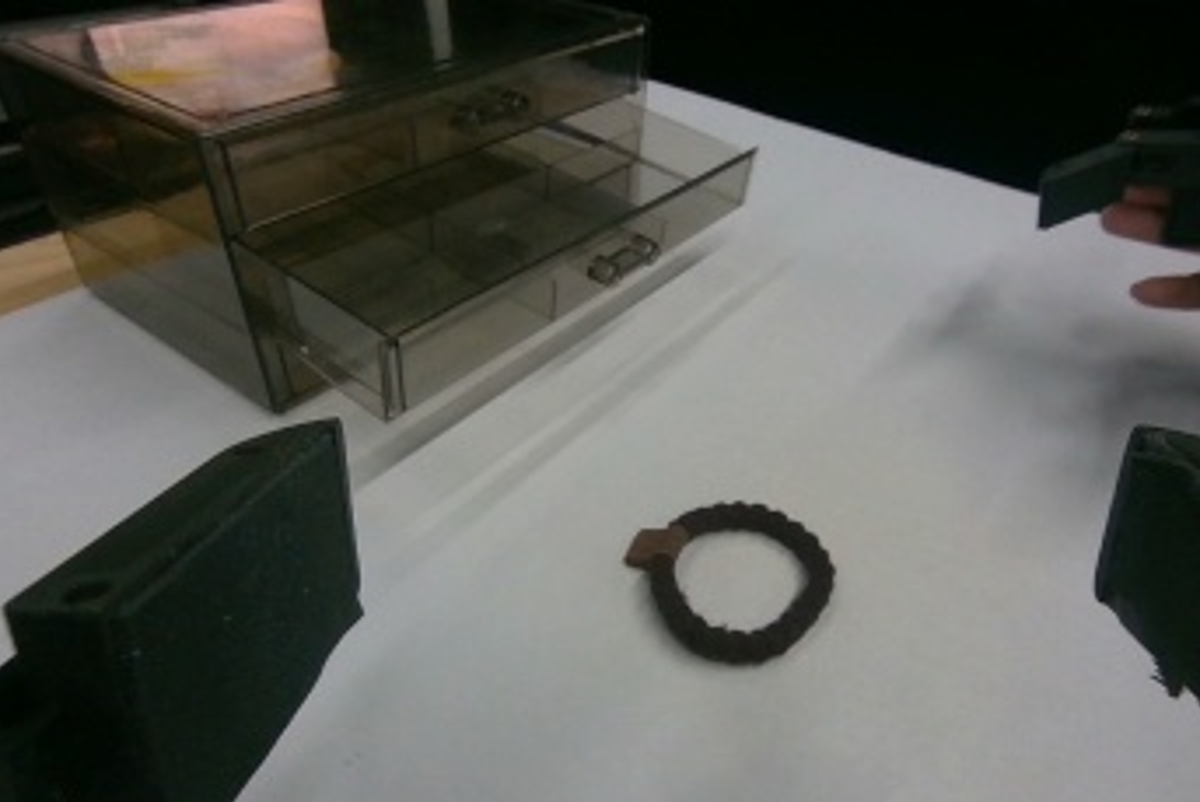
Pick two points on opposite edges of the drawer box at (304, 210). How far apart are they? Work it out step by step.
Physical size ≈ 28.5 cm
Opposite edges: (54, 210), (729, 210)
Size in pixels = 729 - 54 = 675 px
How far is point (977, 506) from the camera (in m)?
0.287
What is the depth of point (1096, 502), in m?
0.295
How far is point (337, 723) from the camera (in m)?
0.201
